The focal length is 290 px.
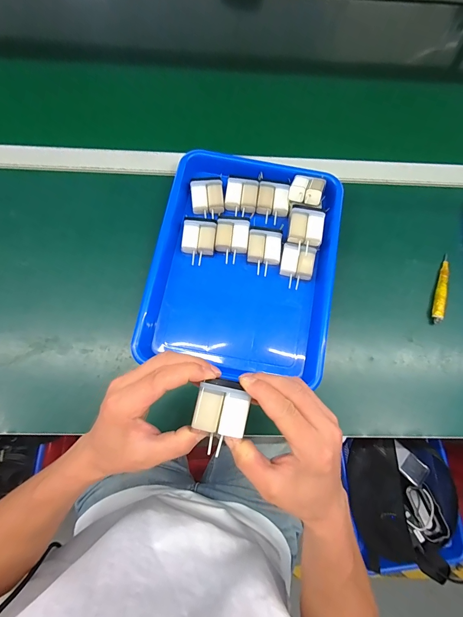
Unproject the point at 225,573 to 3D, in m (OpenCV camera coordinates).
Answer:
(-0.007, 0.308, 0.322)

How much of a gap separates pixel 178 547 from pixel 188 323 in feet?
0.917

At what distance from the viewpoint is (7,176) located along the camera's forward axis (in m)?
0.486

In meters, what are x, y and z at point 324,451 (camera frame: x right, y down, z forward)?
(0.073, 0.112, 0.219)

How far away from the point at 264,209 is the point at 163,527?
0.452m

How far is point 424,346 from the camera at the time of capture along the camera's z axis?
0.424 metres

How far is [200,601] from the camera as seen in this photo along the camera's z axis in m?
0.276

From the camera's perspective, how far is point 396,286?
0.444 metres

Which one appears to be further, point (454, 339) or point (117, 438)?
point (454, 339)

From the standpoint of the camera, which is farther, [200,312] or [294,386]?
[200,312]

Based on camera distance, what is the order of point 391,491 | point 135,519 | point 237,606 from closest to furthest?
1. point 237,606
2. point 135,519
3. point 391,491

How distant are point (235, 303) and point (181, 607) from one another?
0.338 metres

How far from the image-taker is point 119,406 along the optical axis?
23.8 cm

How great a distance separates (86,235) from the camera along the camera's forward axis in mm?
509

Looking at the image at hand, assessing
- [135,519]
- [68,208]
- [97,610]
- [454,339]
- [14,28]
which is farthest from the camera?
[14,28]

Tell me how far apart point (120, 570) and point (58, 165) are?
55.6cm

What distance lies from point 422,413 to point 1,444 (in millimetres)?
785

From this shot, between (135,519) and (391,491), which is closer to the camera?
(135,519)

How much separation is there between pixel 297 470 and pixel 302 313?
23.0 cm

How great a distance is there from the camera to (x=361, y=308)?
43.8 centimetres

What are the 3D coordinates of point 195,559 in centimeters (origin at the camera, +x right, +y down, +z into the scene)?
(-4.3, 30.0, 33.4)

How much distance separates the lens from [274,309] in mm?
420

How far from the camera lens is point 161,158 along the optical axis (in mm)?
512
